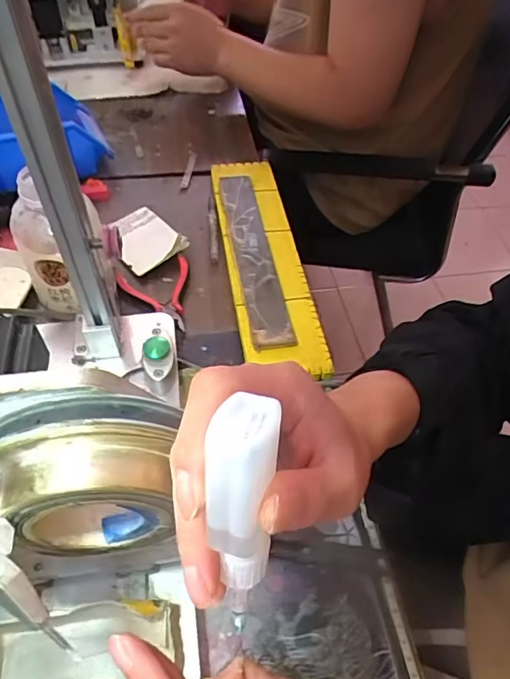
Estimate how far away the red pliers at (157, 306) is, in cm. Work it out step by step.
Opposite edges: (182, 254), (182, 331)
Physical span across the view ≈ 8.2 cm
Apparent span = 331 − 254 = 77 px
Focal length ≈ 510 px
Depth = focal length × physical span ÷ apparent span = 510 × 8.2 ÷ 77 = 54.3 cm
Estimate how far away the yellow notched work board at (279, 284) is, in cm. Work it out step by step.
Opposite edges: (256, 162), (318, 379)
Physical span across the view ≈ 25.6 cm
Apparent span = √((318 − 256)² + (379 − 162)²) = 226 px
Depth = focal length × physical span ÷ apparent span = 510 × 25.6 ÷ 226 = 57.8 cm
